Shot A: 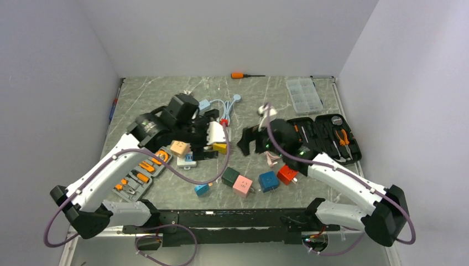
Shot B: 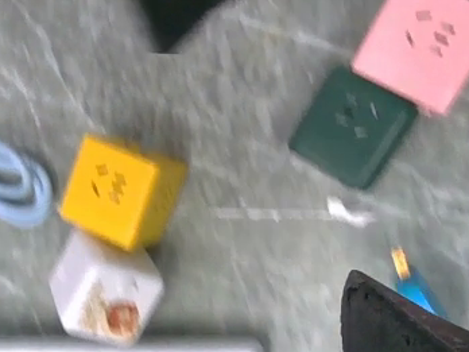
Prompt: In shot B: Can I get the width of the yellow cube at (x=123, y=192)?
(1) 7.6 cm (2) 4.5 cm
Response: 1

